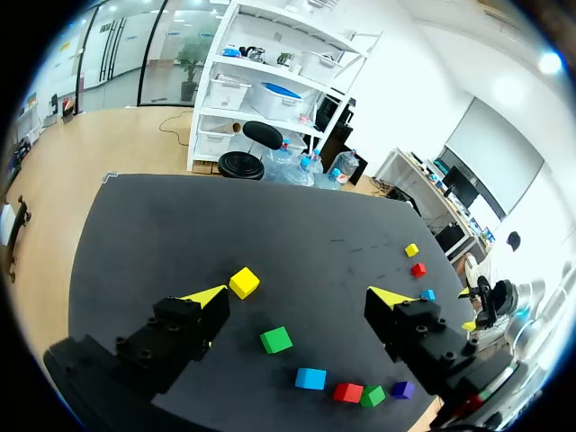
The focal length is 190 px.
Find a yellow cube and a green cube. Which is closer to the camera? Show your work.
Yellow cube: at (245, 283), depth ~ 24.4 cm
Green cube: at (276, 341), depth ~ 20.5 cm
Compare the depths: 20.5 < 24.4
Answer: green cube
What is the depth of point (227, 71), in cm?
120.9
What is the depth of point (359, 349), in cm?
26.0
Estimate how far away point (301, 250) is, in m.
0.365
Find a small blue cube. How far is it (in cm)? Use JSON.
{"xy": [309, 378], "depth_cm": 18.0}
